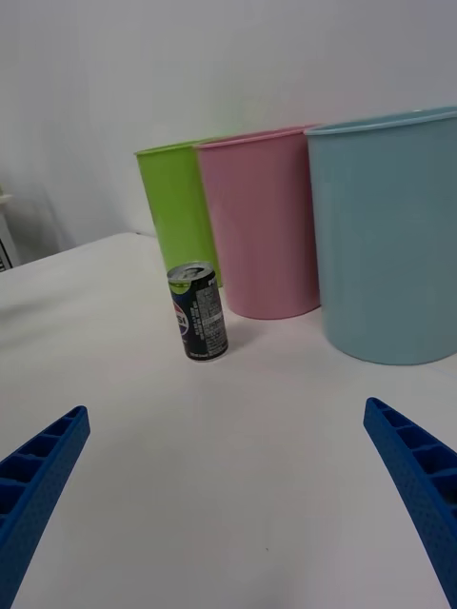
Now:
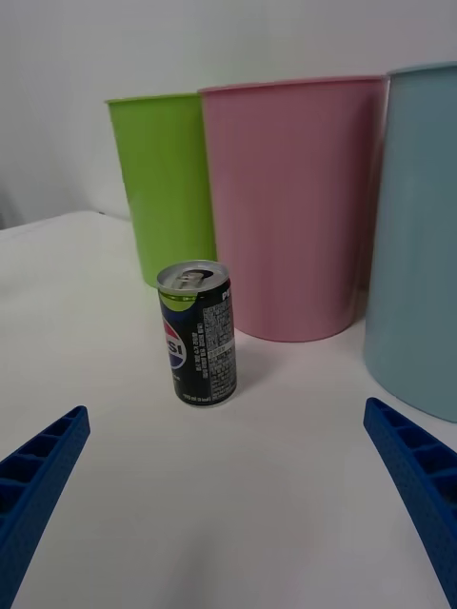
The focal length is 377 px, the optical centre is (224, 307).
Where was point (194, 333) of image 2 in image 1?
[192, 308]
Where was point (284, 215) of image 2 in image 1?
[255, 228]
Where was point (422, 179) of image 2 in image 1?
[325, 200]
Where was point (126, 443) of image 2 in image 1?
[151, 383]
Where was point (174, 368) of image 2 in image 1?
[182, 334]
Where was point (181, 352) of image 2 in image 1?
[185, 322]
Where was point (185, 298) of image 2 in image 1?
[184, 285]
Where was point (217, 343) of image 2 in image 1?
[208, 315]
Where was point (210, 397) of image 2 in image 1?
[207, 353]
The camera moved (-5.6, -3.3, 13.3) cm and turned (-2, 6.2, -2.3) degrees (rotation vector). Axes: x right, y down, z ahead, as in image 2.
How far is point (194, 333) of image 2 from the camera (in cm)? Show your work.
In image 1: (192, 308)
Lens distortion: small
With the camera's turn undone = (192, 308) rotated by (2, -6.2, 2.3) degrees = (151, 293)
Parallax in x = 151 - 194 = -43 px
Pixels from centre = 151 - 224 = -73 px
Depth = (focal length * move right - pixels from centre * move ahead) / parallax = (377 * (-5.6) - (-73) * 13.3) / (-43) = (-2111.2 - (-970.9)) / (-43) = -1140.3 / (-43) = 26.5 cm
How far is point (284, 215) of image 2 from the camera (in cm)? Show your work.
In image 1: (255, 228)
Lens distortion: small
With the camera's turn undone = (255, 228) rotated by (2, -6.2, 2.3) degrees = (218, 215)
Parallax in x = 218 - 284 = -66 px
Pixels from centre = 218 - 224 = -6 px
Depth = (focal length * move right - pixels from centre * move ahead) / parallax = (377 * (-5.6) - (-6) * 13.3) / (-66) = (-2111.2 - (-79.8)) / (-66) = -2031.4 / (-66) = 30.8 cm
